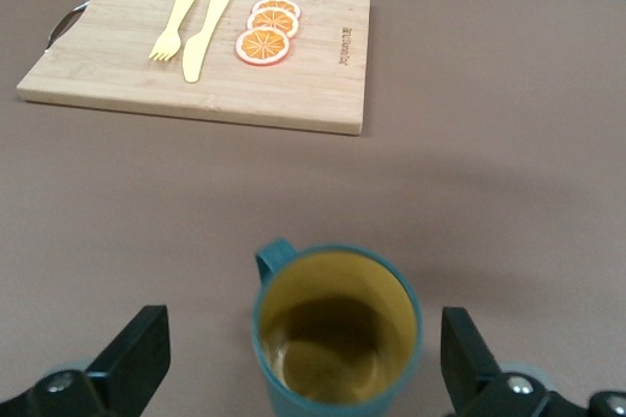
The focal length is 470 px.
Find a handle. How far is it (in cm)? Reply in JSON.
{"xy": [275, 255], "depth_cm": 26.2}
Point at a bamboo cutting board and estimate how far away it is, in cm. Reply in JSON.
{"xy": [96, 67], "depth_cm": 45.9}
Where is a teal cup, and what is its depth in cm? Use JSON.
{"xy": [337, 315], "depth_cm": 28.7}
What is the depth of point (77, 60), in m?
0.47
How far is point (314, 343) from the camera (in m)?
0.30
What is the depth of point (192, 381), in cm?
28.7
